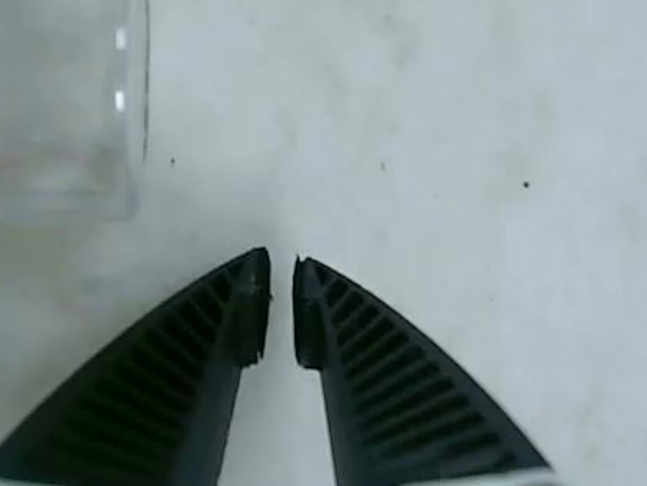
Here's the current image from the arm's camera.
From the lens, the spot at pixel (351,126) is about 5.3 inches away.
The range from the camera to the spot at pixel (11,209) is 5.0 inches.
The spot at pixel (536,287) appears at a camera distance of 5.6 inches.
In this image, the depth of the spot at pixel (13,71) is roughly 4.7 inches.
